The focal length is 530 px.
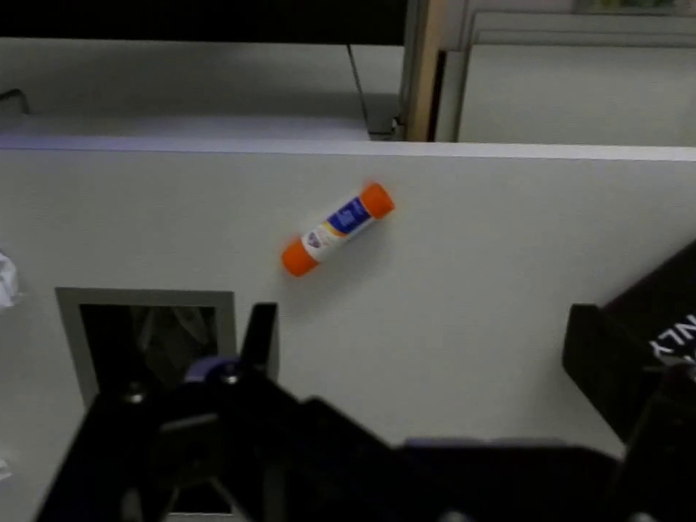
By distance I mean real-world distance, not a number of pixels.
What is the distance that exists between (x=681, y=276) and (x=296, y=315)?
0.325 m

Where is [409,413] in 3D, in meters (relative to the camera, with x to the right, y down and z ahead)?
(0.065, 0.164, 0.574)

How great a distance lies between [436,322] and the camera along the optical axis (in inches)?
20.34

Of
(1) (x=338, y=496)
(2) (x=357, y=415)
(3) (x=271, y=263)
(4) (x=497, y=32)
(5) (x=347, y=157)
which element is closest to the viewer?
(1) (x=338, y=496)

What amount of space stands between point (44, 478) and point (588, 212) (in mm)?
646

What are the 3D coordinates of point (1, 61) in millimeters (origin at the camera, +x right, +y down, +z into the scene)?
(-579, -333, 862)

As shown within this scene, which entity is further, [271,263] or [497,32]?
[497,32]

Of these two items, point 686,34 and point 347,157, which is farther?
point 686,34

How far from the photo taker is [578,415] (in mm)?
591

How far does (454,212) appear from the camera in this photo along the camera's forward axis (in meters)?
0.462

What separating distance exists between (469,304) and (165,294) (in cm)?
28.5

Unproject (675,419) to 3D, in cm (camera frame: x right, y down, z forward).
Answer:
(5.7, 2.8, 9.7)

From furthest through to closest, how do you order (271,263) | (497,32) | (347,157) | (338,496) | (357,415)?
(357,415) → (497,32) → (271,263) → (347,157) → (338,496)

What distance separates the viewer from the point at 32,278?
469 millimetres

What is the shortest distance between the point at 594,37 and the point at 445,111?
15.2 cm

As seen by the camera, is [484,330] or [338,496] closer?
[338,496]

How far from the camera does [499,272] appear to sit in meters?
0.494

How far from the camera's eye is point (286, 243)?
46.5 centimetres

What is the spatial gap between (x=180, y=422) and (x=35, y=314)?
1.515 feet

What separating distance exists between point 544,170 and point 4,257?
46.7 cm

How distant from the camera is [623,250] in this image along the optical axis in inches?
19.34

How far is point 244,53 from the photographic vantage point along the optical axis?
1.016 m

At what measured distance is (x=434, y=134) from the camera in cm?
55.6
